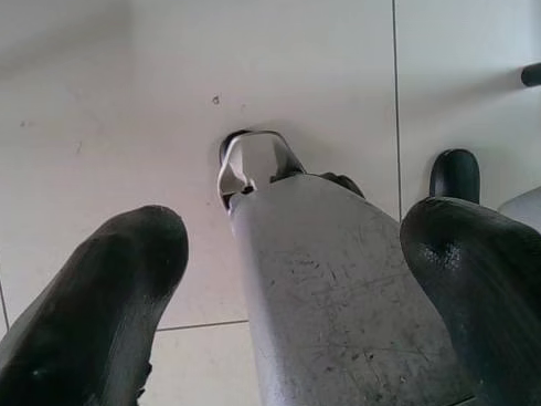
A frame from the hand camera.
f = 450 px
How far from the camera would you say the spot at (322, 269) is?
5.5 in.
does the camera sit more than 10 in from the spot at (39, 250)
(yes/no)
Yes.
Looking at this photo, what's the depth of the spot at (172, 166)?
24.8 in.
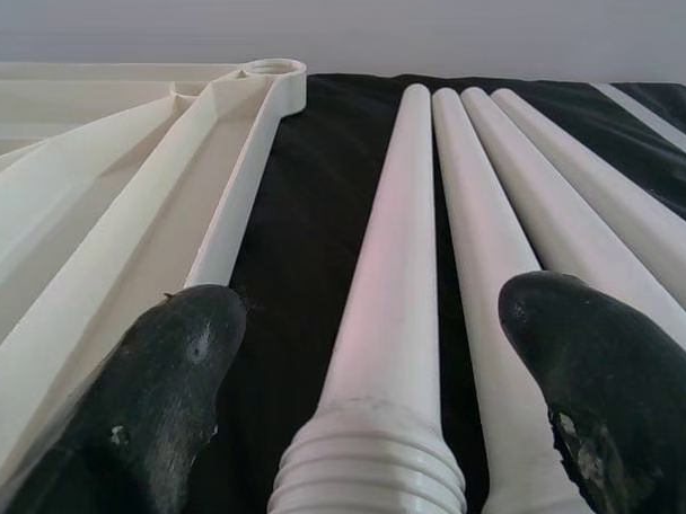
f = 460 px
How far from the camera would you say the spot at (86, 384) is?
2.5 in.
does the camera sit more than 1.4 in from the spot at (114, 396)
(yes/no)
Yes.
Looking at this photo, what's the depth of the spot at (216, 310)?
3.4 in.
